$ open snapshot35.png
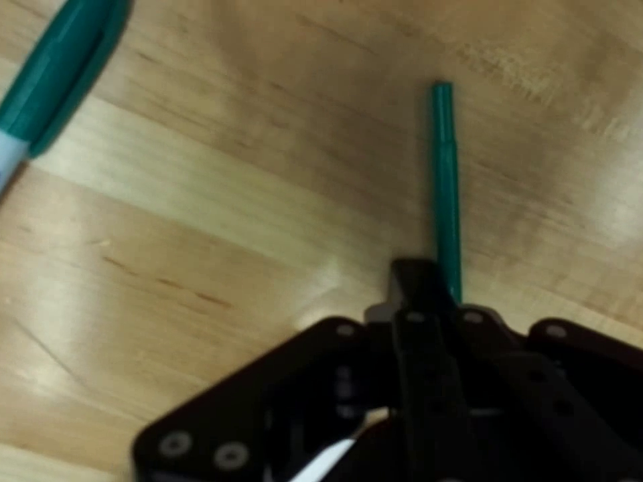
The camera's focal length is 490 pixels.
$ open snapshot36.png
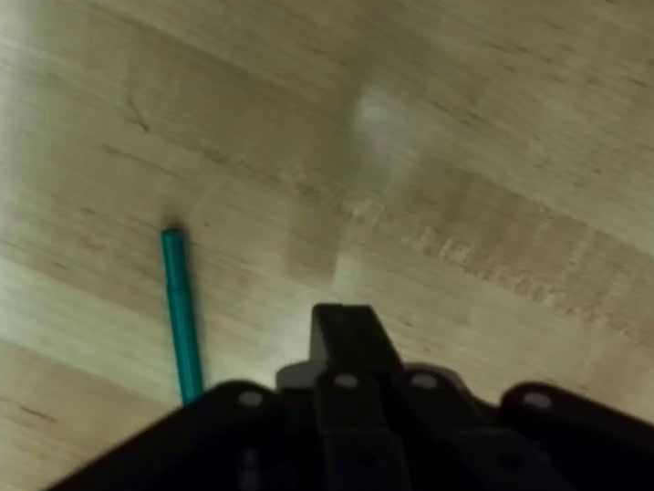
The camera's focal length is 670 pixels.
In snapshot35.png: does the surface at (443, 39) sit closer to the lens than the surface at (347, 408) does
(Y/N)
N
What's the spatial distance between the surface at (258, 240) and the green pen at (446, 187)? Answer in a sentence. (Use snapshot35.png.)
The distance is about 6.2 cm.
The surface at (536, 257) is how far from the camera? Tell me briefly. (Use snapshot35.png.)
16.8 cm from the camera.
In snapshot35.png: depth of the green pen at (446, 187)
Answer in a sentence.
I'd estimate 15.3 cm.
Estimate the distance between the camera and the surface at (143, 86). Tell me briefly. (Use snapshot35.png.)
Depth: 14.2 cm.
